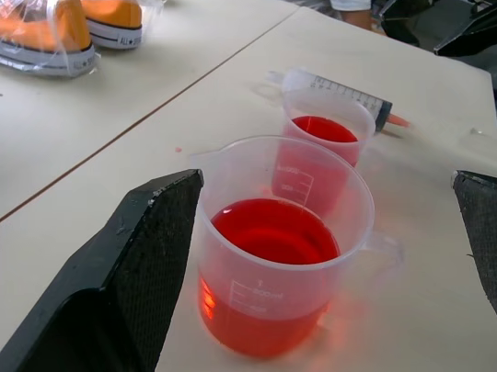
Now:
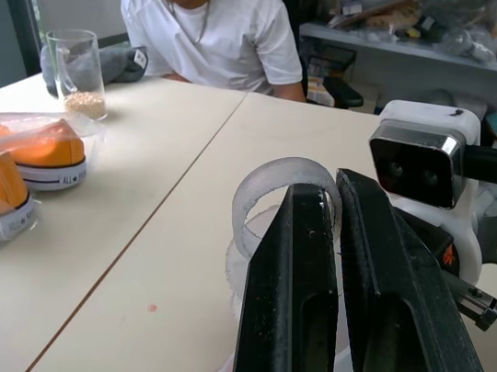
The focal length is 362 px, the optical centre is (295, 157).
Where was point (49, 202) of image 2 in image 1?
[107, 58]
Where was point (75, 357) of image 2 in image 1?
[112, 167]
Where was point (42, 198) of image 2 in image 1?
[102, 53]
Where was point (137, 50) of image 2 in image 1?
out of view
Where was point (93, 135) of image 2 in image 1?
[151, 6]
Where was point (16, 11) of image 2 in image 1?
out of view
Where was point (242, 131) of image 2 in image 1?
[288, 38]
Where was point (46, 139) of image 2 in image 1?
out of view
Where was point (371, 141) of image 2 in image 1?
moved
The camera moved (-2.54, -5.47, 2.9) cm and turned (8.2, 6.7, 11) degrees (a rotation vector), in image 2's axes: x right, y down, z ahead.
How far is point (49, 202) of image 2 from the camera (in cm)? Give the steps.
In image 1: (107, 58)
Lens distortion: too large to triangulate
Estimated depth ~ 35.2 cm
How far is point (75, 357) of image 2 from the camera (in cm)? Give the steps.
In image 1: (112, 167)
Lens distortion: too large to triangulate
Estimated depth ~ 23.6 cm
